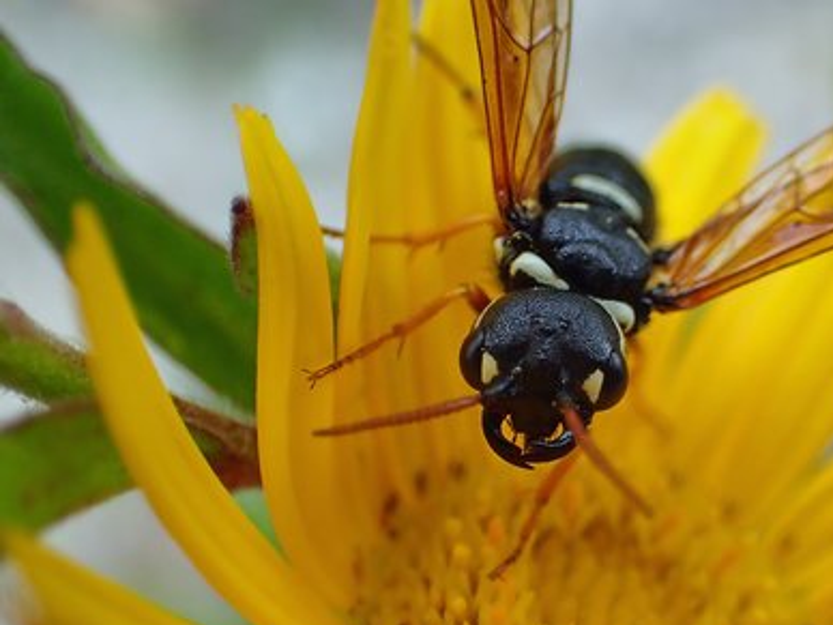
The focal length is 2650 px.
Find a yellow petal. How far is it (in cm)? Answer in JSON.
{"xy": [284, 364], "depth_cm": 6.0}
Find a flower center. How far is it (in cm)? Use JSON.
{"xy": [578, 608], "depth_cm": 6.6}
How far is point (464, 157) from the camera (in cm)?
7.0
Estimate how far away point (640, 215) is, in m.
0.070
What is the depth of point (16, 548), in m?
0.048
